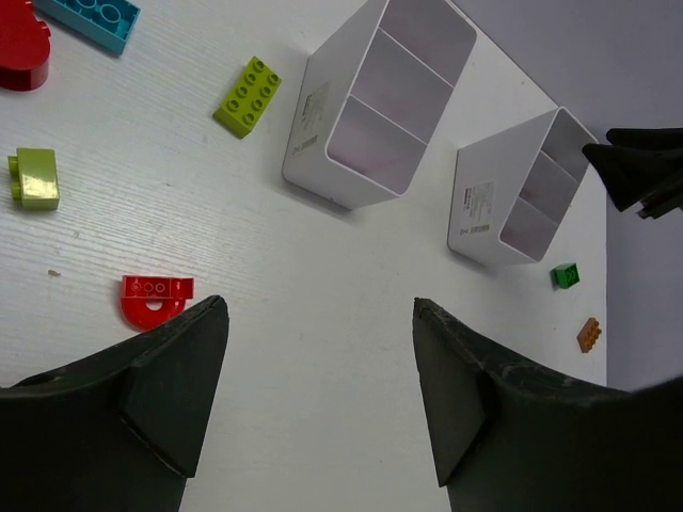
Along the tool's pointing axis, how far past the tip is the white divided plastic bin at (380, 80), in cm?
28.1
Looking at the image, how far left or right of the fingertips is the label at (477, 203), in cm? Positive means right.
+17.5
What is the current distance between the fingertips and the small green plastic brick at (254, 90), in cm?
27.3
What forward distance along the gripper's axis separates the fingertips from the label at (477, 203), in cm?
28.7
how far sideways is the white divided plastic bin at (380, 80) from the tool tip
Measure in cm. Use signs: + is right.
+4.5
